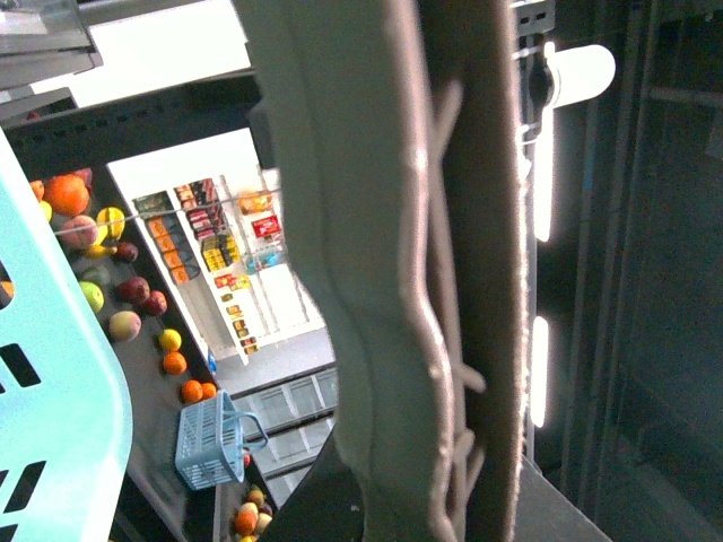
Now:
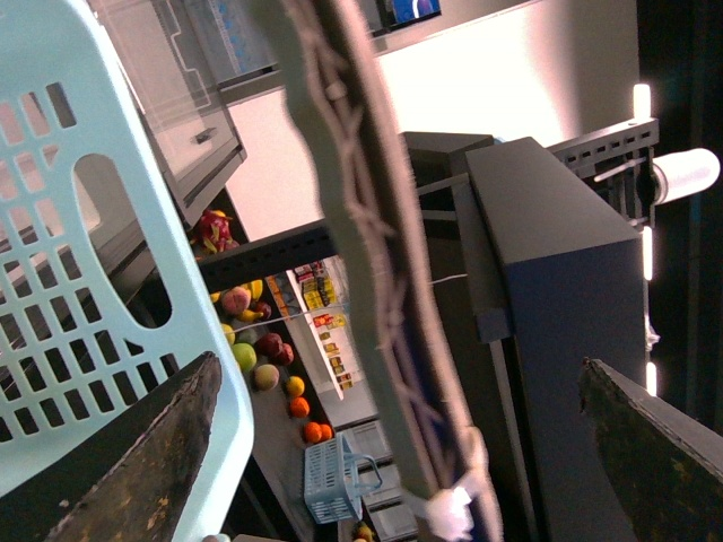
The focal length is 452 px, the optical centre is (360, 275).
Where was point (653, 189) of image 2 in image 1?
[546, 87]
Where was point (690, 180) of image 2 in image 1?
[584, 83]
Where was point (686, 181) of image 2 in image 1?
[580, 81]
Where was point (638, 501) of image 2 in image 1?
on the gripper
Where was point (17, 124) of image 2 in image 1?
out of view
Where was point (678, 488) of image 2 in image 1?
on the gripper
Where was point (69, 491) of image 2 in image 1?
on the gripper
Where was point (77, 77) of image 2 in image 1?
out of view
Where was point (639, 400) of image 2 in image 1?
on the gripper
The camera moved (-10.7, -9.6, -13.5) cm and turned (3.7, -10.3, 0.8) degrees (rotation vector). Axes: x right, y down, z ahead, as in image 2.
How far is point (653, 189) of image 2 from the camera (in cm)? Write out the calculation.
Match in image 1: (546, 87)
Lens distortion: small
With the camera's turn undone = (546, 87) rotated by (-3.7, 10.3, -0.8) degrees = (640, 101)
Parallax in y = 101 - 189 = -88 px
Pixels from centre = 101 - 275 = -174 px
Depth = (focal length · move down - pixels from centre · move ahead) / parallax = (452 · (-9.6) - (-174) · (-13.5)) / (-88) = (-4339.2 - 2349) / (-88) = -6688.2 / (-88) = 76.0 cm
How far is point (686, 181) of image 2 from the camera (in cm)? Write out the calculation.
Match in image 1: (580, 81)
Lens distortion: small
With the camera's turn undone = (580, 81) rotated by (-3.7, 10.3, -0.8) degrees = (680, 91)
Parallax in y = 91 - 181 = -90 px
Pixels from centre = 91 - 275 = -184 px
Depth = (focal length · move down - pixels from centre · move ahead) / parallax = (452 · (-9.6) - (-184) · (-13.5)) / (-90) = (-4339.2 - 2484) / (-90) = -6823.2 / (-90) = 75.8 cm
